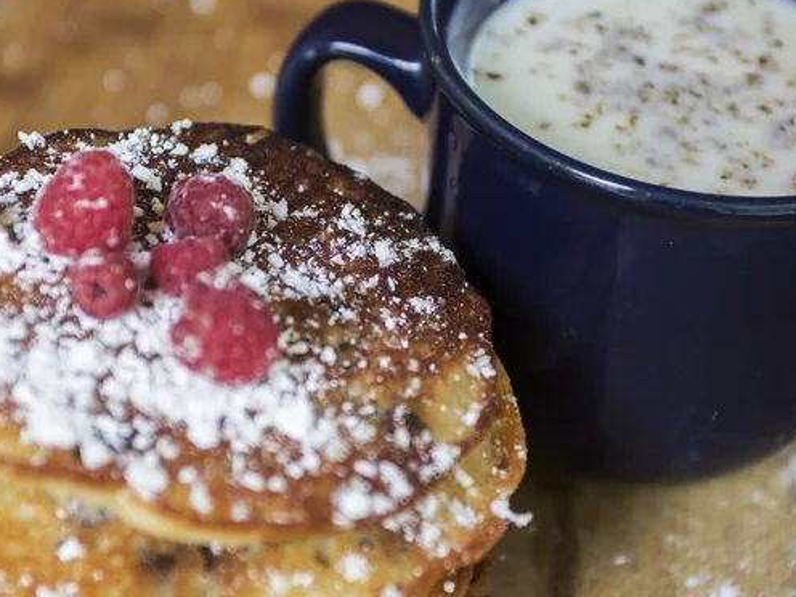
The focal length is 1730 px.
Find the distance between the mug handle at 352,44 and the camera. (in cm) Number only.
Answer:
33.3
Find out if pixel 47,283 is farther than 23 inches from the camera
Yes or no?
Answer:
No.
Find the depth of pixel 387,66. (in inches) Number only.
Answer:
13.0
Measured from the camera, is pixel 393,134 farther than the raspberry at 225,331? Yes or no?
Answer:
Yes.
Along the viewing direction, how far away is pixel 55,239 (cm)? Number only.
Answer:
27.8
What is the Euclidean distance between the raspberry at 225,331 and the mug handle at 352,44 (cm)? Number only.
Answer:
9.0
